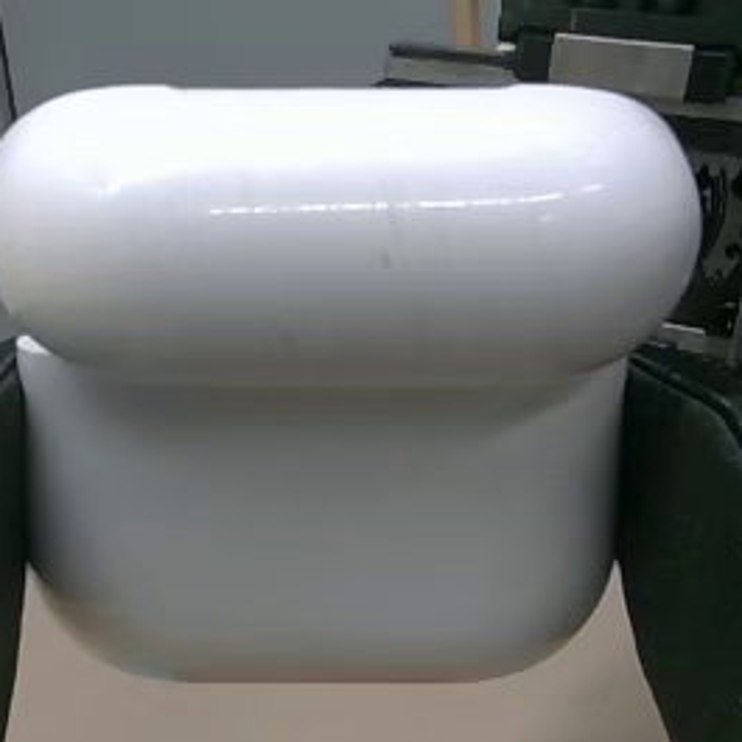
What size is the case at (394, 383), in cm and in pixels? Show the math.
True size ≈ 4.7 cm
Edge pixels: (24, 386), (623, 382)
Size in the image = √((623 − 24)² + (386 − 382)²) = 599 px
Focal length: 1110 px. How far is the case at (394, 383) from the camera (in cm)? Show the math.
Depth = focal length × true size / size in the image = 1110 × 4.7 / 599 = 8.7 cm
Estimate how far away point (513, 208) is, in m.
0.072
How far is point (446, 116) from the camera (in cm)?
7.5
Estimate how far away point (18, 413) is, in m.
0.088
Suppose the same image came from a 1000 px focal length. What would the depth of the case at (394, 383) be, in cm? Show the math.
Depth = focal length × true size / size in the image = 1000 × 4.7 / 599 = 7.8 cm
